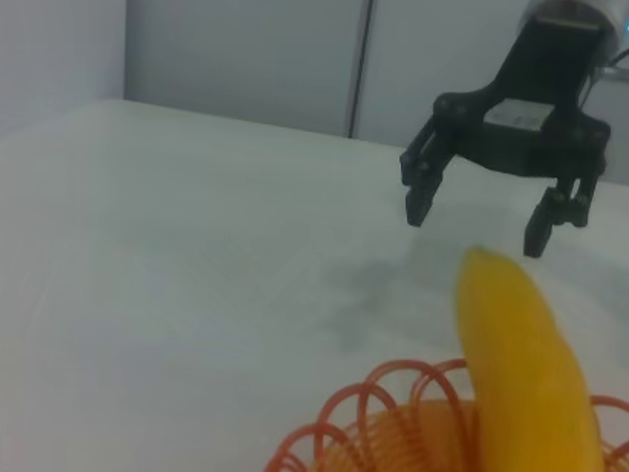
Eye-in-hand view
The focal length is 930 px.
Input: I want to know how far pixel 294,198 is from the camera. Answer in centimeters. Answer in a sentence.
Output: That's 68.3 cm.
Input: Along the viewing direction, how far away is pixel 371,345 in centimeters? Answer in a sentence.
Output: Pixel 371,345 sits about 48.0 cm away.
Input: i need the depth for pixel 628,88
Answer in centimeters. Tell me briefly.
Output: 82.7 cm from the camera.
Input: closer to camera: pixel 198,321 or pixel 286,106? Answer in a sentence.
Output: Pixel 198,321 is closer to the camera.
